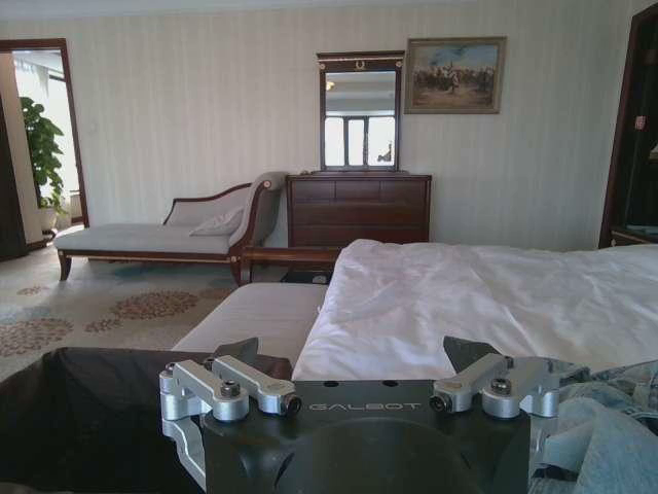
What's the distance from my viewpoint to the jacket at (608, 412) in m?
Answer: 0.33
The surface at (321, 129) — depth in m?
Answer: 3.58
Along the viewing direction, how far away is the surface at (56, 244) in m?
Answer: 3.25
Between the surface at (30, 347) and the surface at (361, 113), which is further from where the shot was taken?
Answer: surface at (361, 113)
Camera distance of the surface at (307, 47) in m?
Answer: 3.49
I want to know how far the surface at (169, 152) is from the camera. Answer in m.
Answer: 3.79
At what distance from the camera does the surface at (437, 71) appear in m?
Answer: 3.43
